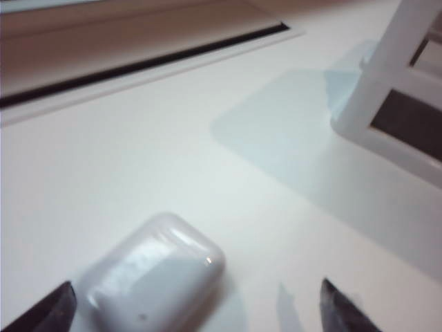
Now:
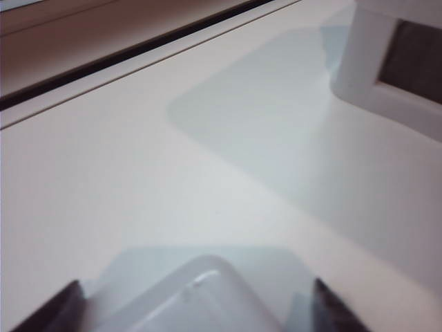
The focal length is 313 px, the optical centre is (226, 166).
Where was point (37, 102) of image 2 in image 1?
[80, 93]
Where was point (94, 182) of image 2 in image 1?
[133, 158]
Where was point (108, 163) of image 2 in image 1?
[141, 146]
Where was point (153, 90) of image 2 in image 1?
[171, 96]
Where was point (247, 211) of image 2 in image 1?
[242, 189]
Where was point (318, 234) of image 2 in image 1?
[287, 207]
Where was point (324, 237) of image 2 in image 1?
[291, 209]
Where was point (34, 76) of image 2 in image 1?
[74, 71]
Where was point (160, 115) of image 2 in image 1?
[178, 116]
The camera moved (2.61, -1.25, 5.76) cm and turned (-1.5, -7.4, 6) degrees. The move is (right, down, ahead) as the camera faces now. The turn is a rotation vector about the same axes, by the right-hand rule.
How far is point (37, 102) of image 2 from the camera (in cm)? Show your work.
Same point in image 1: (80, 93)
Lens distortion: small
Without the rotation = (80, 93) rotated by (1.5, 7.4, -6) degrees = (119, 101)
Shift in x = 119 - 37 = 82 px
Pixels from centre = 119 - 226 = -107 px
Depth = (focal length * move right - pixels from centre * move ahead) / shift = (313 * 2.61 - (-107) * 5.76) / 82 = (816.93 - (-616.32)) / 82 = 1433.25 / 82 = 17.5 cm
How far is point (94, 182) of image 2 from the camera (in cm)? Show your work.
Same point in image 1: (133, 158)
Lens distortion: small
Without the rotation = (133, 158) rotated by (1.5, 7.4, -6) degrees = (175, 158)
Shift in x = 175 - 94 = 81 px
Pixels from centre = 175 - 226 = -51 px
Depth = (focal length * move right - pixels from centre * move ahead) / shift = (313 * 2.61 - (-51) * 5.76) / 81 = (816.93 - (-293.76)) / 81 = 1110.69 / 81 = 13.7 cm
